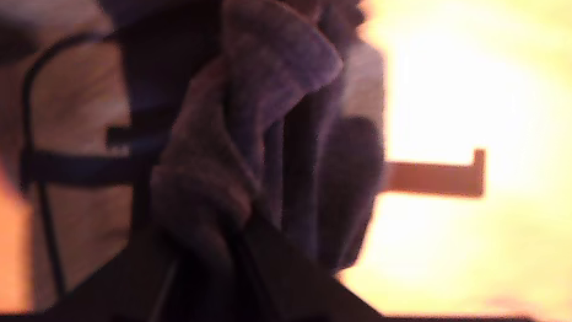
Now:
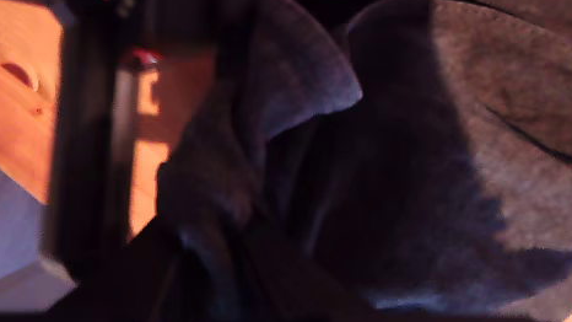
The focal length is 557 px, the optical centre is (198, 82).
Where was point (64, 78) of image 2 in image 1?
moved
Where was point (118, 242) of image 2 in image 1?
on the gripper
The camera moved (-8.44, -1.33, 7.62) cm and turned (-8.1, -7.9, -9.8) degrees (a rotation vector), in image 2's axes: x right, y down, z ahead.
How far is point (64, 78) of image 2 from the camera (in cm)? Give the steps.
Match in image 1: it moved, so can't triangulate
Estimated depth ≈ 12.2 cm
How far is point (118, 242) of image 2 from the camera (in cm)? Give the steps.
Match in image 1: it moves with the camera, so can't triangulate
Estimated depth ≈ 12.1 cm
